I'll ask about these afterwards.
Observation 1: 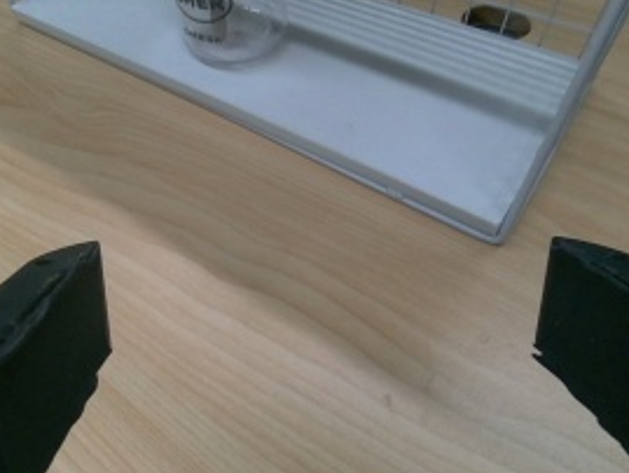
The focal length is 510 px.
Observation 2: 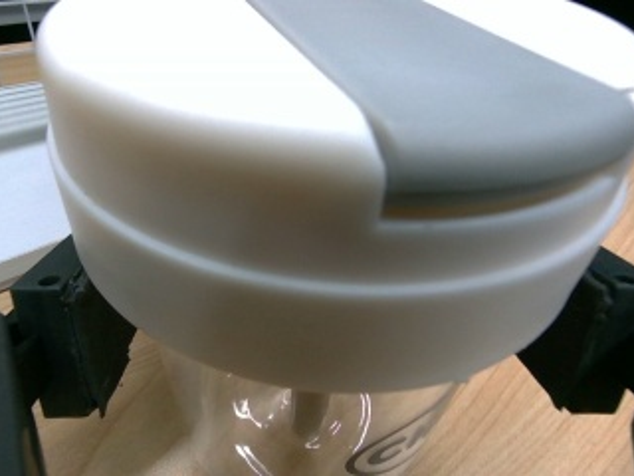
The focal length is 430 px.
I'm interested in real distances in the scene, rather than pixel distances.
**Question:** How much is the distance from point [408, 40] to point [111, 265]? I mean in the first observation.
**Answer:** 235 millimeters

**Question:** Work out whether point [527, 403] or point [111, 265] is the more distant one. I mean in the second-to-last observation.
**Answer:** point [111, 265]

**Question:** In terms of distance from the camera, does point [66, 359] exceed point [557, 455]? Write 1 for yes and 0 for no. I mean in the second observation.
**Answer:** 0

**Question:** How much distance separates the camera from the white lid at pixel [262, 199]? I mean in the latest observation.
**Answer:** 44 millimeters

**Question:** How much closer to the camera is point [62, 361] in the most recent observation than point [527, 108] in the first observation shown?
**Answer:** 227 millimeters

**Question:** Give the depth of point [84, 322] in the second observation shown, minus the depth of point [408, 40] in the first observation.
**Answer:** -268 millimeters

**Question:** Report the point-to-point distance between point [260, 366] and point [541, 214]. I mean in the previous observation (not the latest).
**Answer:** 167 millimeters

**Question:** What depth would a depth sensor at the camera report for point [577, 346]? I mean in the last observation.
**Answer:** 82 millimeters

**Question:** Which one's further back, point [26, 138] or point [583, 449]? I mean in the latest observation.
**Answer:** point [26, 138]

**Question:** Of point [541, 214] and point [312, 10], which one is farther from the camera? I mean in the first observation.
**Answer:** point [312, 10]

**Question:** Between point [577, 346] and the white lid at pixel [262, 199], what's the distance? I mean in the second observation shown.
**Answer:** 69 millimeters

